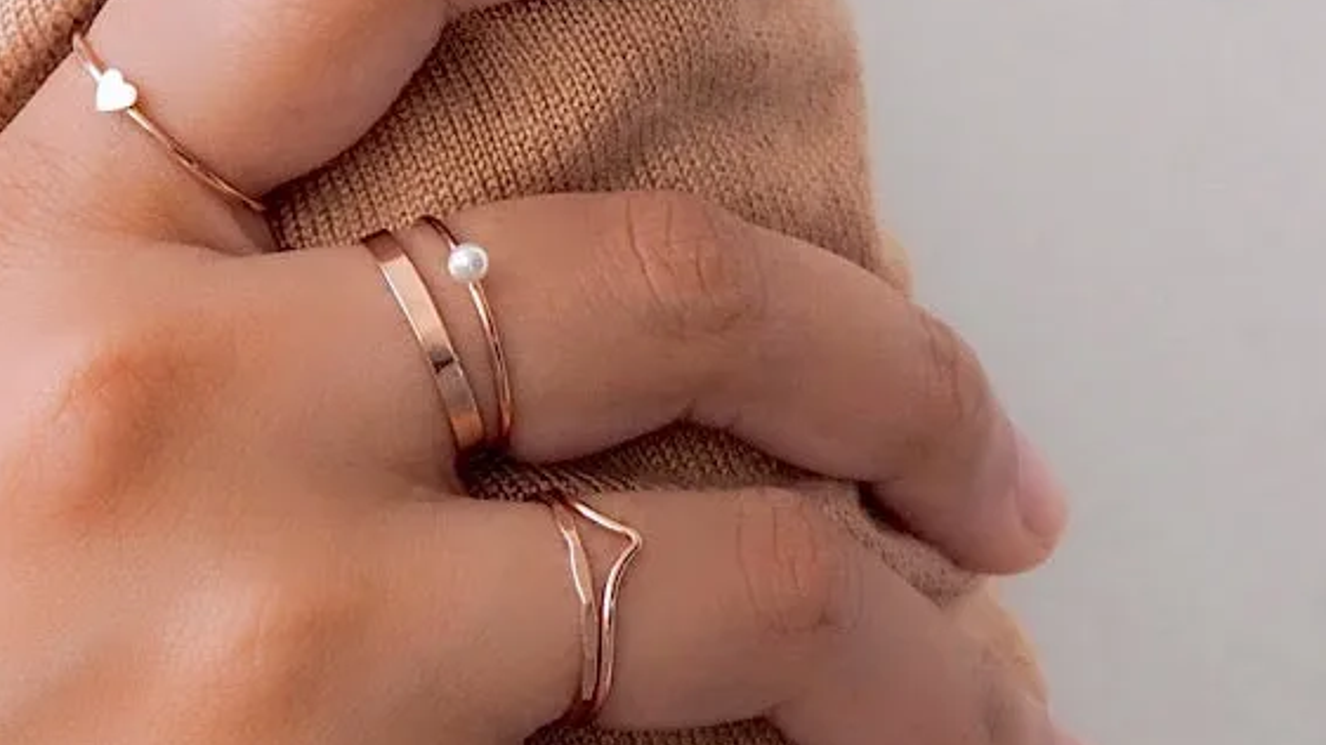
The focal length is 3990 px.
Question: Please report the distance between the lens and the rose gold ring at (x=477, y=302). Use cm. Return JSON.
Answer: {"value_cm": 33}

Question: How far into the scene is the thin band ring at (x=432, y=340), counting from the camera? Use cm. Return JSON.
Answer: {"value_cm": 33}

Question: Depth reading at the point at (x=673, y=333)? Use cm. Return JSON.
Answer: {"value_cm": 33}

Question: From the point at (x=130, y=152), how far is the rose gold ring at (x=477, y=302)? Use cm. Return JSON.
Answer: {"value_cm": 3}

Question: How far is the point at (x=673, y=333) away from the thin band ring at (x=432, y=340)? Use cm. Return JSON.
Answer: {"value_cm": 2}

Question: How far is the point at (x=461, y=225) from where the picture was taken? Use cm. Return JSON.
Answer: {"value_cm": 33}

